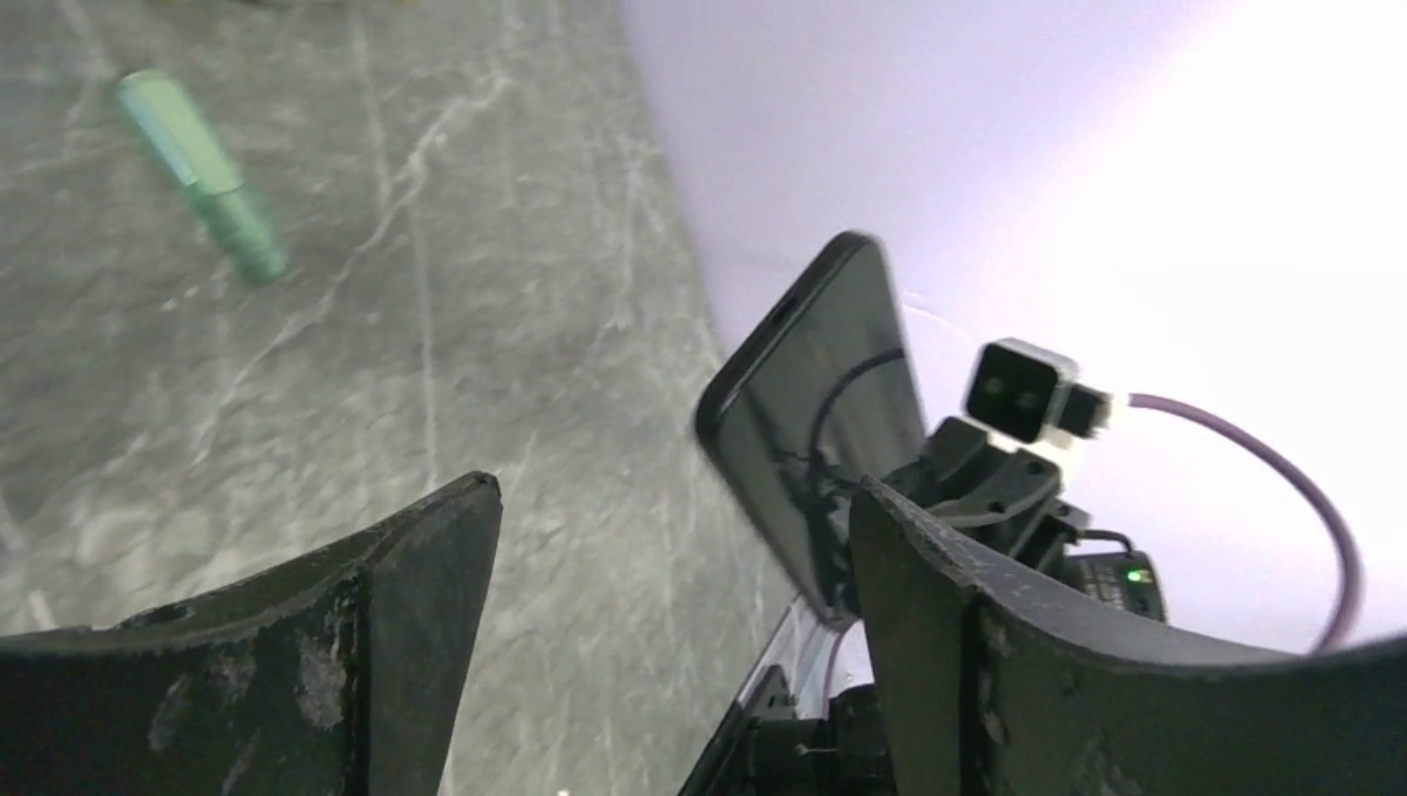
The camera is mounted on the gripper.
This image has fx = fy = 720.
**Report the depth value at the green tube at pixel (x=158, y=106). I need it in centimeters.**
27.1 cm

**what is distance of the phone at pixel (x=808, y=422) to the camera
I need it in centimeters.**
19.0 cm

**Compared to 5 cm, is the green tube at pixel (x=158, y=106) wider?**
No

